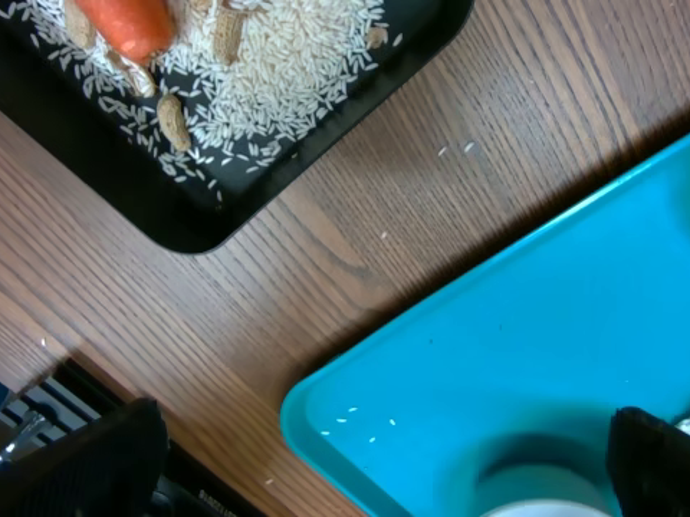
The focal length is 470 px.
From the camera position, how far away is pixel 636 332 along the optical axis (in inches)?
10.66

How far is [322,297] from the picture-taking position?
0.29m

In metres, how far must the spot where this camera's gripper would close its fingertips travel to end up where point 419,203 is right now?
0.17

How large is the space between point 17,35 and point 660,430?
296 millimetres

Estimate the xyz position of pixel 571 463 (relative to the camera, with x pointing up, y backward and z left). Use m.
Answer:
(-0.150, -0.325, -0.165)

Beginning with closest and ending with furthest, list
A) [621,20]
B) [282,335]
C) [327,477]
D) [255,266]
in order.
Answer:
1. [621,20]
2. [255,266]
3. [282,335]
4. [327,477]

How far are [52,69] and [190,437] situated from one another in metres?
0.25

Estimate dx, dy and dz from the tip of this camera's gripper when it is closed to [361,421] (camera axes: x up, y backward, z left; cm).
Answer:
(-8.0, -23.1, -0.4)

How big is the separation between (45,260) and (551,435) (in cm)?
34.8

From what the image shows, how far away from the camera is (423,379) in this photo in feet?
1.00

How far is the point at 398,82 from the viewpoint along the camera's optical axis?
0.665ft

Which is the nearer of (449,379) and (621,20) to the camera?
(621,20)

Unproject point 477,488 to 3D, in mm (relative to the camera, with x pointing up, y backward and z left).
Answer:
(-174, -343, -100)

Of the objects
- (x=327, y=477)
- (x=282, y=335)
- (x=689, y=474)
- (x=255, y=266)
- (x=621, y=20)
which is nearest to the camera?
(x=689, y=474)

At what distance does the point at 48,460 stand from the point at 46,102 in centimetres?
22.7

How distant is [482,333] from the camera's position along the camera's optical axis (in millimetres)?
284

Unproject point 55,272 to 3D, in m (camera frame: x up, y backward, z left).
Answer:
(-0.008, -0.300, 0.175)

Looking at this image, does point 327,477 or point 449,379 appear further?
point 327,477

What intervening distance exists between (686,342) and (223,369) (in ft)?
0.98

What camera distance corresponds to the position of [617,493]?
0.09 meters

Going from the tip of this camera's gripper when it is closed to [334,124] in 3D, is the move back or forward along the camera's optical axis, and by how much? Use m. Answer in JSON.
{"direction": "forward", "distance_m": 0.135}

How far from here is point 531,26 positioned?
20.9cm

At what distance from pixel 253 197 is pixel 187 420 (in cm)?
18.7

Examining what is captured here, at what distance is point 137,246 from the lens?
0.28m

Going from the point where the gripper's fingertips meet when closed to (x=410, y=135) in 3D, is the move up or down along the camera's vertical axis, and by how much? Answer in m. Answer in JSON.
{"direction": "up", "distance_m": 0.097}

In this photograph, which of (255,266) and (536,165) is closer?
(536,165)

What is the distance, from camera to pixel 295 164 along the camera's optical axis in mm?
241
